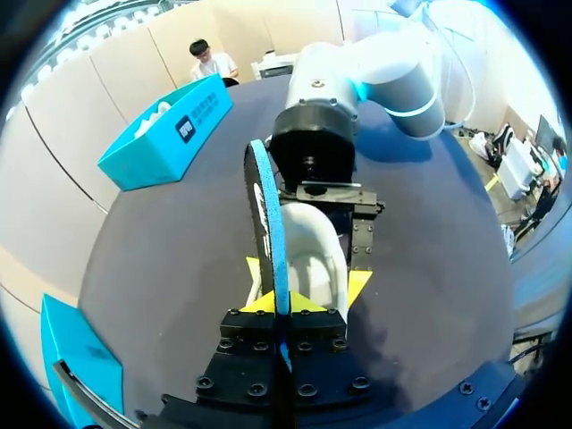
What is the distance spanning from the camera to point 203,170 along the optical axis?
366mm

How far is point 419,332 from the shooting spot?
14.1 centimetres

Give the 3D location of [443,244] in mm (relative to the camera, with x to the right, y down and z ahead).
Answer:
(214, 34, 185)

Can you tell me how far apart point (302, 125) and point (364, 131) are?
288mm

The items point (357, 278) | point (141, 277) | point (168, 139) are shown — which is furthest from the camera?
point (168, 139)

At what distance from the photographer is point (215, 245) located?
258 millimetres

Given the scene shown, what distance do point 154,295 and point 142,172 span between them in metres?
0.292

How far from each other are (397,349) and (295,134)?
0.229 metres

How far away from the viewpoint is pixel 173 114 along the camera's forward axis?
315 millimetres

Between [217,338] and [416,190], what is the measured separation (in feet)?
1.131

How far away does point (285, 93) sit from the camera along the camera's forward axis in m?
0.522

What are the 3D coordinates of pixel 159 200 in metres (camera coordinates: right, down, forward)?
(-0.275, -0.040, 0.350)

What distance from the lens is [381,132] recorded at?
323 mm

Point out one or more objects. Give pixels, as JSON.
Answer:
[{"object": "insole", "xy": [266, 214]}, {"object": "shoe", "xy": [315, 246]}]

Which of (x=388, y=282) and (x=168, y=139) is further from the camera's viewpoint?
(x=168, y=139)

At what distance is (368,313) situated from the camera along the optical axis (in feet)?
0.563

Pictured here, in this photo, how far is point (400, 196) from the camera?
239 millimetres

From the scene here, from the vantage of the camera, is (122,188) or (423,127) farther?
(122,188)
